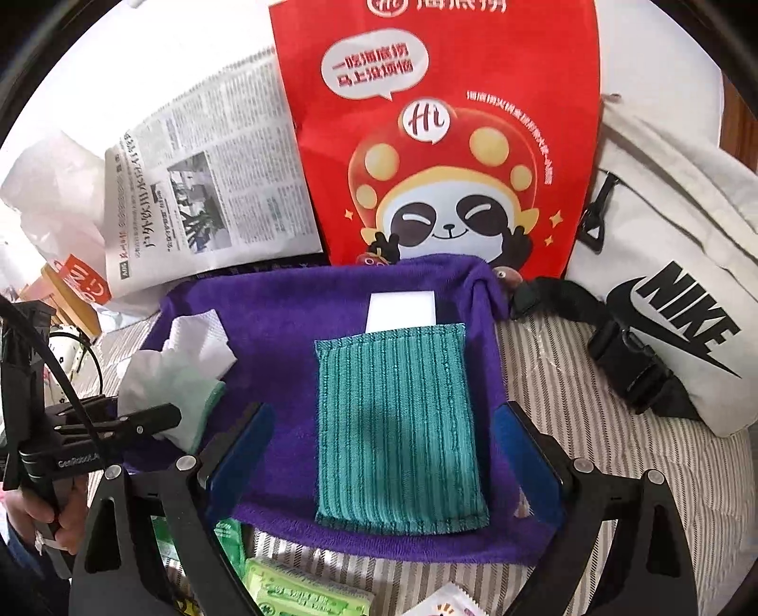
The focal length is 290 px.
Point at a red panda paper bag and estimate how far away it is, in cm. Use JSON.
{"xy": [441, 142], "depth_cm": 17.4}
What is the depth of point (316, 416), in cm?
19.9
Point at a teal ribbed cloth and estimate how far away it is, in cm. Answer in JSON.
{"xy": [398, 427], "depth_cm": 14.6}
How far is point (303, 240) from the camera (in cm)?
25.5
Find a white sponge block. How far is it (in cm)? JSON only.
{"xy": [403, 308], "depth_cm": 21.4}
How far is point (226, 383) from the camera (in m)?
0.226
